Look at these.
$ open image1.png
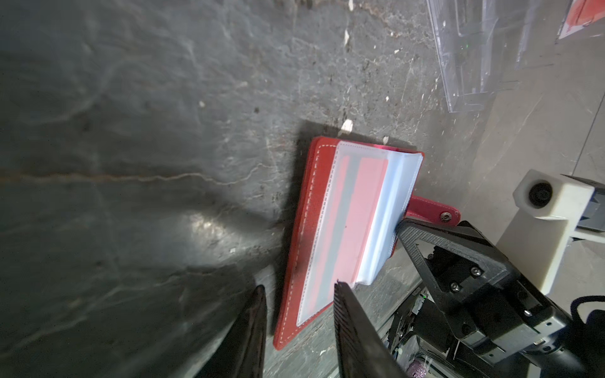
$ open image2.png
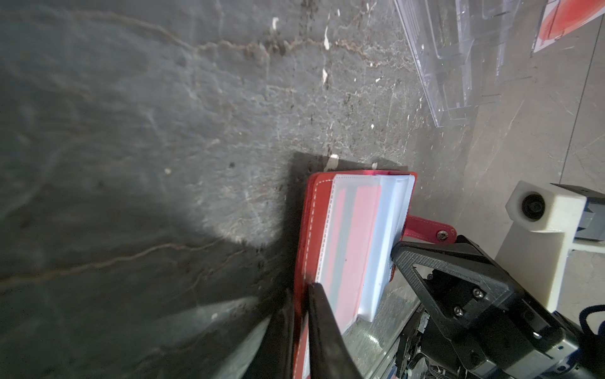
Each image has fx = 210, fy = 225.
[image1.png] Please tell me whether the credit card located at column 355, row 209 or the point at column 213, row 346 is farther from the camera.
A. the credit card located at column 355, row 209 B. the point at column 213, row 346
A. the credit card located at column 355, row 209
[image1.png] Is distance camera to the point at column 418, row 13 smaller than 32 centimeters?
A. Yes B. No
A. Yes
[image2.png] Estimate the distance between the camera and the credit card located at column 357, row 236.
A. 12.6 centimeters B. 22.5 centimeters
A. 12.6 centimeters
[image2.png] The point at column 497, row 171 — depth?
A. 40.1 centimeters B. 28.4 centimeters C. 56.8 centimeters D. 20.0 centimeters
C. 56.8 centimeters
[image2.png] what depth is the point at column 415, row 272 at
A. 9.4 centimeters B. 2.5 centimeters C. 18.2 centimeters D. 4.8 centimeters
C. 18.2 centimeters
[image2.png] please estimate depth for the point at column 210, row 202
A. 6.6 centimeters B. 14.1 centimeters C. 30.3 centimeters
A. 6.6 centimeters
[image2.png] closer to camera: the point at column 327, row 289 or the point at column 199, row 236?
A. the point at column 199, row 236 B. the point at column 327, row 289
A. the point at column 199, row 236
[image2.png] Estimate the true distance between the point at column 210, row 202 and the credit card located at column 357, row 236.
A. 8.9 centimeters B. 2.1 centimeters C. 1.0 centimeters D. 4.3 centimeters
A. 8.9 centimeters
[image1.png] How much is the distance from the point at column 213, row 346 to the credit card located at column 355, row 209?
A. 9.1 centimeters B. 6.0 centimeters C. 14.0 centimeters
A. 9.1 centimeters
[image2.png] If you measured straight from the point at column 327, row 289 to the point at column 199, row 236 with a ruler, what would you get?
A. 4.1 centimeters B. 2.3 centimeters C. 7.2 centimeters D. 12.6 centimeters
C. 7.2 centimeters
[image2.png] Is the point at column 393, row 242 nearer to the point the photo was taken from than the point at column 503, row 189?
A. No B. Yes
B. Yes
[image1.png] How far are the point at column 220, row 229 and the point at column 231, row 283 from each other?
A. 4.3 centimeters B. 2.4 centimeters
B. 2.4 centimeters
